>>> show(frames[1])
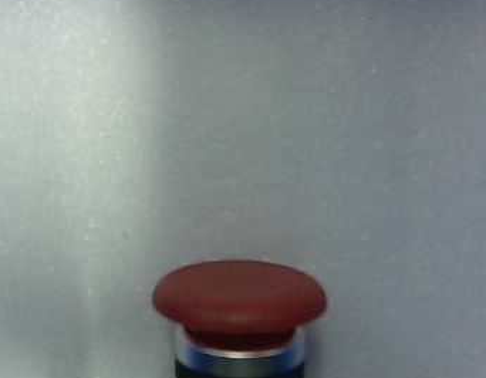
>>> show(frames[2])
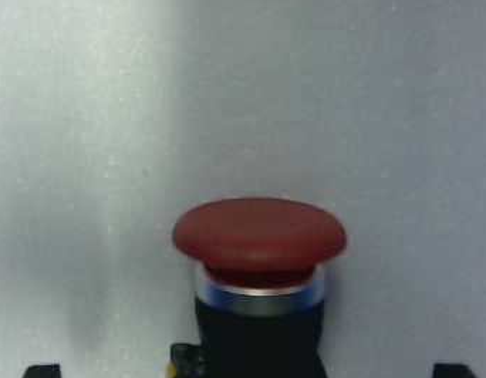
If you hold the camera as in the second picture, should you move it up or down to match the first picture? Up
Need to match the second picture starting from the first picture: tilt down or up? Down
